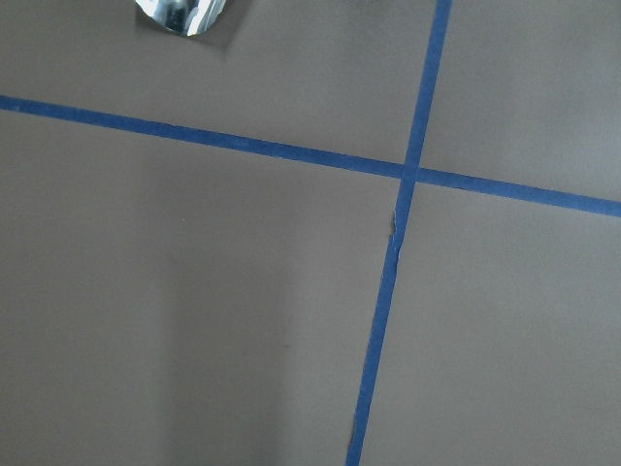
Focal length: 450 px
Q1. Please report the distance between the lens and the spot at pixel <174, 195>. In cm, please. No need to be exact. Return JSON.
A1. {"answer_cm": 32}

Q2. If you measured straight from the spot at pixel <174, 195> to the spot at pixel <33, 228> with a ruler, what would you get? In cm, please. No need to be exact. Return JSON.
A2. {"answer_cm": 11}

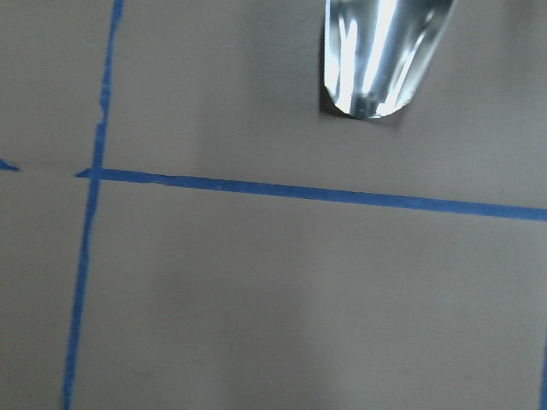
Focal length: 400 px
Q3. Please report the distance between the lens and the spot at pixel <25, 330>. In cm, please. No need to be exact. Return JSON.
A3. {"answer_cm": 36}

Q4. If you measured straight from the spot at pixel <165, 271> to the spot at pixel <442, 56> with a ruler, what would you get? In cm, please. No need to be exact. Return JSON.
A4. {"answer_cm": 30}

